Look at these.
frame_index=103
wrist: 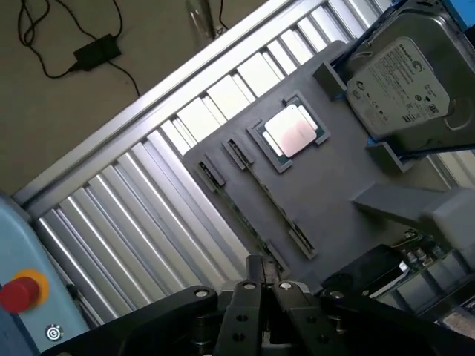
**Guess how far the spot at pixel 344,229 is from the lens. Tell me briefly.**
306 millimeters.

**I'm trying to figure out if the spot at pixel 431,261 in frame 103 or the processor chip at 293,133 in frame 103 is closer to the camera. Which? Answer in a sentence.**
It's the spot at pixel 431,261 in frame 103.

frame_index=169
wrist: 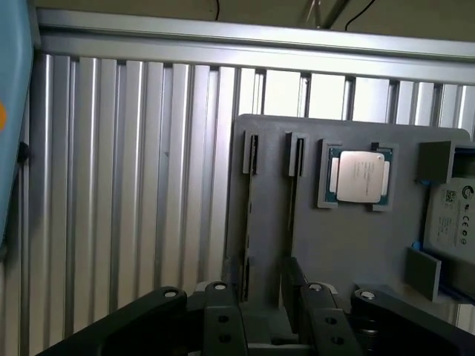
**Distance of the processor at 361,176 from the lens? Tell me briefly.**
241 millimeters or so.

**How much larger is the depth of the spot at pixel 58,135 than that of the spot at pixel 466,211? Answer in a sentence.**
The spot at pixel 58,135 is 46 millimeters farther back.

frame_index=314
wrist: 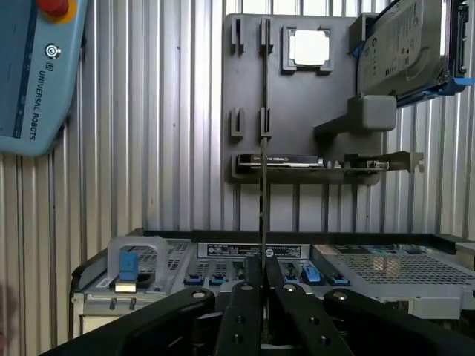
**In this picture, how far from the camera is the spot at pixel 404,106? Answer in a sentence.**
It's about 294 millimeters away.

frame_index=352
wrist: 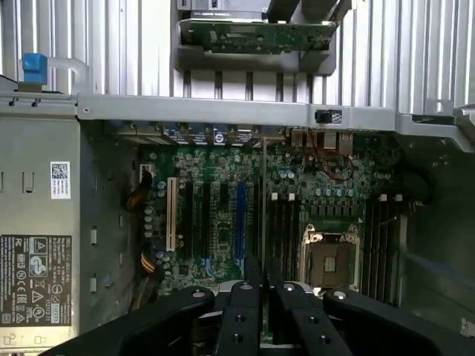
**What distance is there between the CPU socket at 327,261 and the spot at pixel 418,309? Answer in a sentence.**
It comes to 119 millimeters.

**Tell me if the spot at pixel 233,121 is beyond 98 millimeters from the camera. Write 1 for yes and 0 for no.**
1

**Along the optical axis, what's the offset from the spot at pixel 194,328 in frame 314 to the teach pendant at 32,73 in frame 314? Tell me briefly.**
Looks like 232 millimeters.

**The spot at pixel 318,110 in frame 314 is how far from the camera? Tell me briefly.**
Looks like 378 millimeters.

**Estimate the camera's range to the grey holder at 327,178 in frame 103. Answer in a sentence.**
It's roughly 304 millimeters from the lens.

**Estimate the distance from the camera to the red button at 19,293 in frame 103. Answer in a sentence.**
The red button at 19,293 in frame 103 sits about 257 millimeters away.

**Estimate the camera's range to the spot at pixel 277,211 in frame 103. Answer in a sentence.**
The camera is 306 millimeters from the spot at pixel 277,211 in frame 103.

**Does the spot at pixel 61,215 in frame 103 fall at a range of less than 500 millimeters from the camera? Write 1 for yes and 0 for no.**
1

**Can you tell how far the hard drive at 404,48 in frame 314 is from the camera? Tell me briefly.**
279 millimeters from the camera.

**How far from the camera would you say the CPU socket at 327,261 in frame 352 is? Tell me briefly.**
Maybe 365 millimeters.

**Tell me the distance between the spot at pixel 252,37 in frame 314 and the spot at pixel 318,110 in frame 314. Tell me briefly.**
Around 125 millimeters, point to point.

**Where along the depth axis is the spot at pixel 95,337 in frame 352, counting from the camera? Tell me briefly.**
76 millimeters.

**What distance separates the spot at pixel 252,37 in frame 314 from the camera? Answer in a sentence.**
It's 371 millimeters away.

